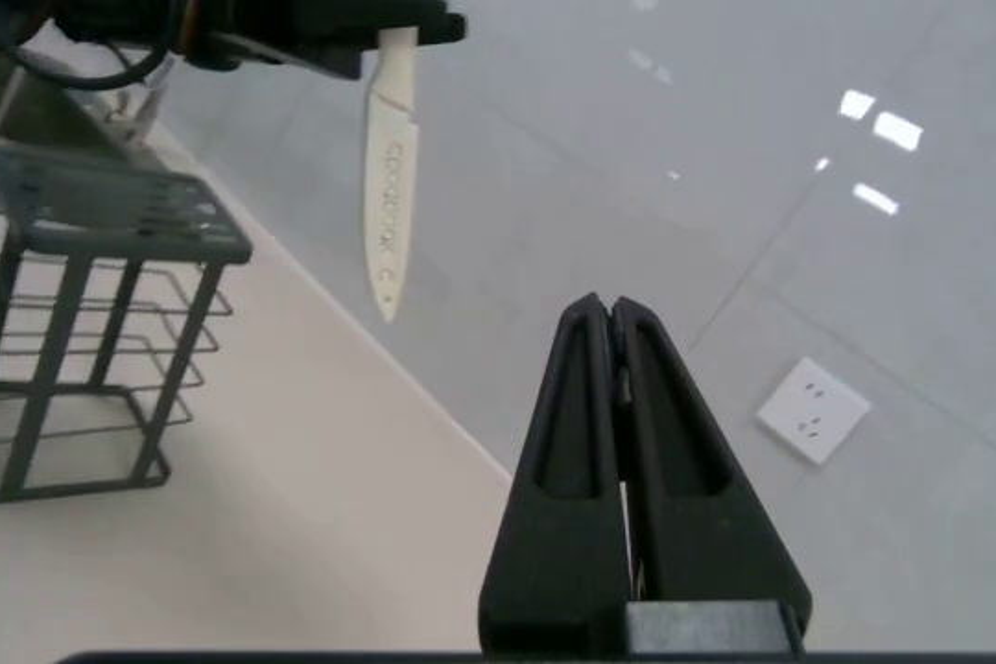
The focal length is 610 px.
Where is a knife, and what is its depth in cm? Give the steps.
Location: (390, 166)
Opposite edges: (365, 173), (416, 174)
Apparent span = sqrt((416 - 365)^2 + (174 - 173)^2) = 51 px
Physical span: about 2.5 cm
Distance from the camera = focal length * physical span / apparent span = 610 * 2.5 / 51 = 29.9 cm
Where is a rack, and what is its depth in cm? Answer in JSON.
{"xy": [117, 194], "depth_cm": 36.6}
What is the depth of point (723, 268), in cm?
66.7
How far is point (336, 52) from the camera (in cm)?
31.4
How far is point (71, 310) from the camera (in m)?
0.346
